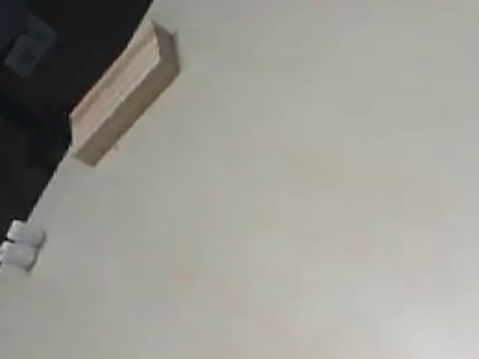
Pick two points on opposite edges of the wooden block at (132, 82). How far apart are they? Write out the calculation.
Real size ≈ 12.5 cm
Edge pixels: (74, 158), (171, 33)
Apparent size = sqrt((171 - 74)^2 + (158 - 33)^2) = 158 px
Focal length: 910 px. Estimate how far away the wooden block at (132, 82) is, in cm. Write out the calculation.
Distance from the camera = focal length * real size / apparent size = 910 * 12.5 / 158 = 72.0 cm
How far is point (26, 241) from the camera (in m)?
0.746
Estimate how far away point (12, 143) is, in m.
1.691
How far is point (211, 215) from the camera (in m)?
0.570
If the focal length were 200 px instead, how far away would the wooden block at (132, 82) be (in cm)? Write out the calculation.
Distance from the camera = focal length * real size / apparent size = 200 * 12.5 / 158 = 15.8 cm
